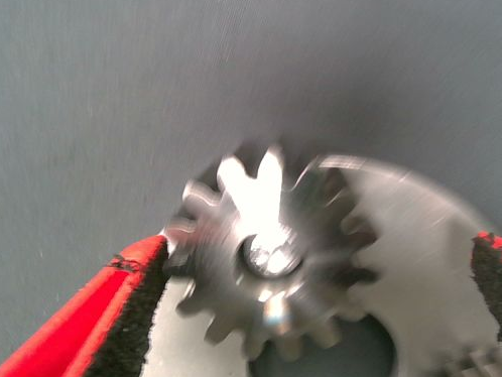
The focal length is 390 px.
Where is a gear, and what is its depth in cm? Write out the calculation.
Location: (265, 252)
Opposite edges: (268, 151), (272, 341)
Size in the image = √((272 - 268)² + (341 - 151)²) = 190 px
Actual size ≈ 4.2 cm
Distance from the camera = focal length · actual size / size in the image = 390 · 4.2 / 190 = 8.6 cm
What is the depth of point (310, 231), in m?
0.085
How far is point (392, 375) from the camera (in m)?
0.126
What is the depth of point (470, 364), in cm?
12.2
